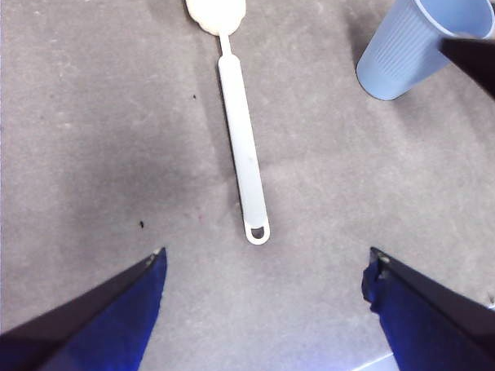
Looking at the image, does the brush handle at x=244, y=144 sit to the right of the end effector?
=> no
Which way is the cup at x=416, y=38 from the gripper, left or right?
=> Going by the photo, right.
How far does the TCP still need to travel forward to reach the level of the cup at x=416, y=38 (cm)?
=> It's 21.6 centimeters.
